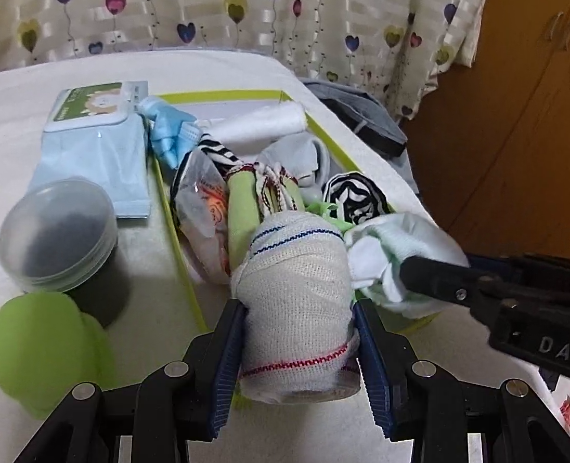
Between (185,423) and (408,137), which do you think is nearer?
(185,423)

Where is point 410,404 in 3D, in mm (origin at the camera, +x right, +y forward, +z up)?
(31, 67, -43)

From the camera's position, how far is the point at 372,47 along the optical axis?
2.581ft

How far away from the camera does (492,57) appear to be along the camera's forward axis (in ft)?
2.237

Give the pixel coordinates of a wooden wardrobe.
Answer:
[558, 54]

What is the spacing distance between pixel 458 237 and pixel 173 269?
3.264 ft

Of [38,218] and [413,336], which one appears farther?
[413,336]

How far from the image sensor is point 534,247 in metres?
0.700

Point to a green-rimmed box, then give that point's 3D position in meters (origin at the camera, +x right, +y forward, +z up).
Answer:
(220, 96), at (-0.068, 0.307, 0.139)

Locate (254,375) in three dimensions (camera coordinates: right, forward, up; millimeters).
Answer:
(-10, 97, -47)

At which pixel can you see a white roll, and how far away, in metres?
(262, 121), 0.243 metres

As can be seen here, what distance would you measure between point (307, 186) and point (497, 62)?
0.870 metres

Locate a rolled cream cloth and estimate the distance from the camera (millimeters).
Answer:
[296, 303], 102 millimeters

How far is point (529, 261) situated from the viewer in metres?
0.142

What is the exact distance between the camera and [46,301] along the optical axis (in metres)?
0.102

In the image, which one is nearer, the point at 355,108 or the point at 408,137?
the point at 355,108

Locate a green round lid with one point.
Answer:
(38, 350)

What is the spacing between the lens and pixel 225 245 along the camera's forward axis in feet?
0.551

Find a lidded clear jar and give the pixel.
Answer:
(56, 228)

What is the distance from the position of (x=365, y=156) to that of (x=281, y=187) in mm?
188

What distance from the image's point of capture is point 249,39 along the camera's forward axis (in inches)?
26.39

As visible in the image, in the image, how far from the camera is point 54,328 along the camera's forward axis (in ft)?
0.319

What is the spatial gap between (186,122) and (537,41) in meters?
0.904
